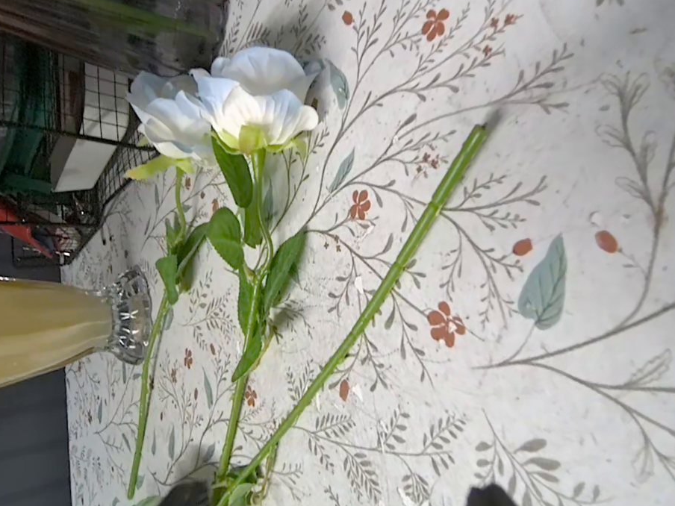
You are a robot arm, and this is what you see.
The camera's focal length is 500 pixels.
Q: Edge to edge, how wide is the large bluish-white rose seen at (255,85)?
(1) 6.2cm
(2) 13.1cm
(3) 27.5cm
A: 1
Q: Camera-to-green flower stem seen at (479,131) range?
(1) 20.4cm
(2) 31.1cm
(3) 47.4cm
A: 1
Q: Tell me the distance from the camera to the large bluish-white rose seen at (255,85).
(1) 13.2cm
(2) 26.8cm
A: 2
